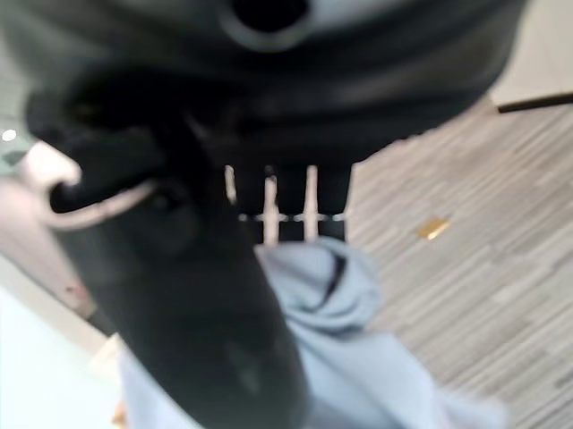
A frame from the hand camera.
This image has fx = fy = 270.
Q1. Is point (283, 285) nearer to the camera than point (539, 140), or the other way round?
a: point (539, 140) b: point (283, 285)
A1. b

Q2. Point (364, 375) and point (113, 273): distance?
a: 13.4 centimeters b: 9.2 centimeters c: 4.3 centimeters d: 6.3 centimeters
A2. b

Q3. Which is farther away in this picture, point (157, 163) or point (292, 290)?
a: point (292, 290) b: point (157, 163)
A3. a

